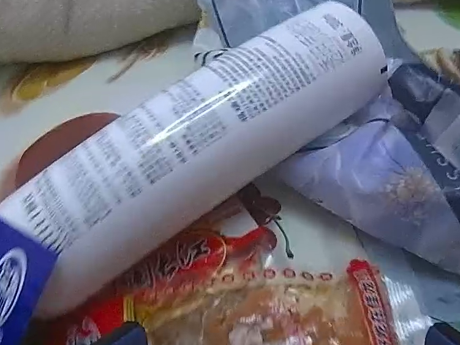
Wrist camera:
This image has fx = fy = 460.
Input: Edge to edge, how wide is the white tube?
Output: 54 mm
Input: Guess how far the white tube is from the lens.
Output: 173 mm
